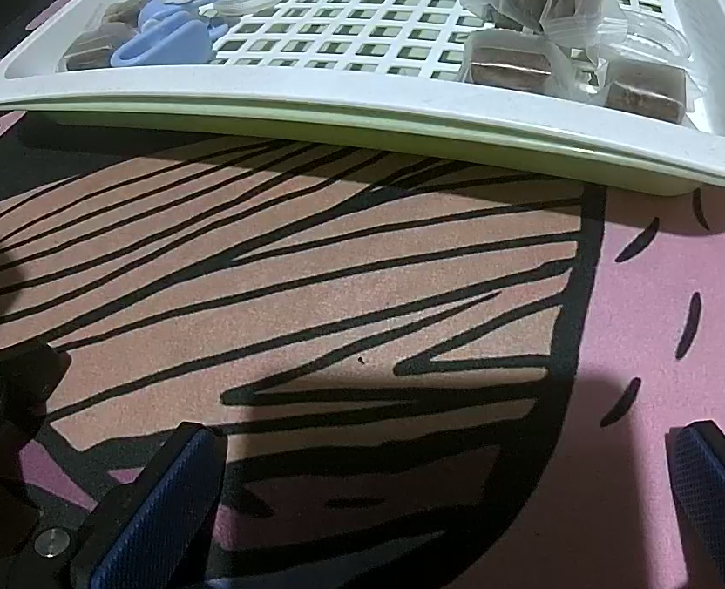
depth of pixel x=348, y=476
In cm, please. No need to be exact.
11 centimetres
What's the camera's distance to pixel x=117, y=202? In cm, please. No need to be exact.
17 centimetres
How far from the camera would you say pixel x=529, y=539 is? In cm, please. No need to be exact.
10 centimetres
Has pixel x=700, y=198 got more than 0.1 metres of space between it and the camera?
yes
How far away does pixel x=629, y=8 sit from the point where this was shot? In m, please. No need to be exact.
0.20 metres
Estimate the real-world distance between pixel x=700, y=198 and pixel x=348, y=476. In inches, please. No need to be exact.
5 inches
